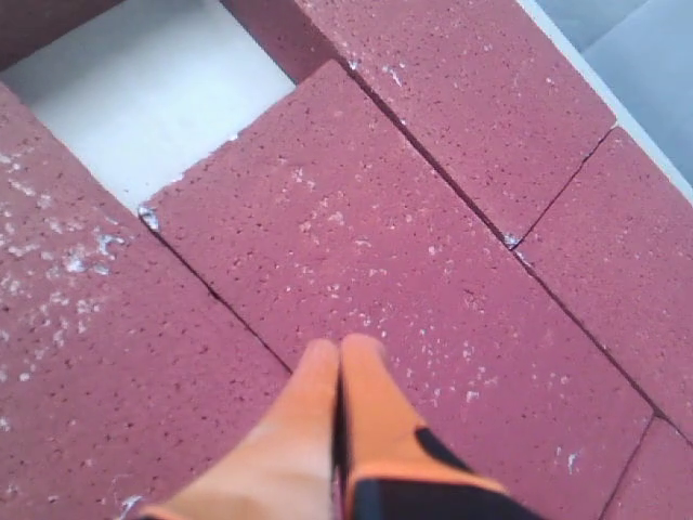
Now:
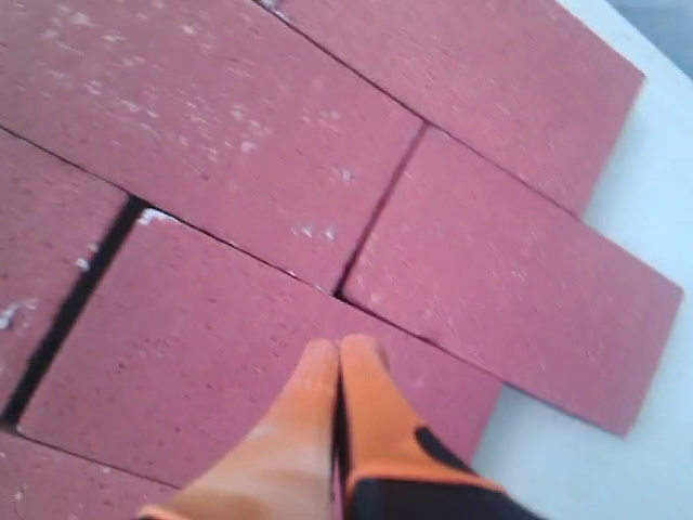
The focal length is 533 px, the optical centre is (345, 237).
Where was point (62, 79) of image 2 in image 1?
[312, 282]
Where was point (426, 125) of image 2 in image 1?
[660, 413]
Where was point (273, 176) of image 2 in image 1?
[497, 440]
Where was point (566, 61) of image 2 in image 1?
out of view
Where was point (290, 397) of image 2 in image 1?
on the gripper
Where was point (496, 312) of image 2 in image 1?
out of view
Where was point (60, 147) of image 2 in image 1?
[288, 356]
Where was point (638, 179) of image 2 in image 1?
out of view
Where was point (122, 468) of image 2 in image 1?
out of view
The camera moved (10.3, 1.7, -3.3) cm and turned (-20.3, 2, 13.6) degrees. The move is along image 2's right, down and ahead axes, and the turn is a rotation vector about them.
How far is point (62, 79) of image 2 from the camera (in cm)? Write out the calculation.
Match in image 1: (312, 282)
Lens distortion: small
Without the rotation = (312, 282) rotated by (20.3, -2, -13.6) degrees = (281, 100)
Shift in x = 281 − 62 = 219 px
Pixels from centre = 281 − 345 = -64 px
Depth = (focal length × move right − pixels from centre × move ahead) / shift = (533 × 10.3 − (-64) × (-3.3)) / 219 = (5489.9 − 211.2) / 219 = 5278.7 / 219 = 24.1 cm
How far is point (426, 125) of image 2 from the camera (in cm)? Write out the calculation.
Match in image 1: (660, 413)
Lens distortion: small
Without the rotation = (660, 413) rotated by (20.3, -2, -13.6) degrees = (636, 146)
Shift in x = 636 − 426 = 210 px
Pixels from centre = 636 − 345 = 291 px
Depth = (focal length × move right − pixels from centre × move ahead) / shift = (533 × 10.3 − 291 × (-3.3)) / 210 = (5489.9 − (-960.3)) / 210 = 6450.2 / 210 = 30.7 cm
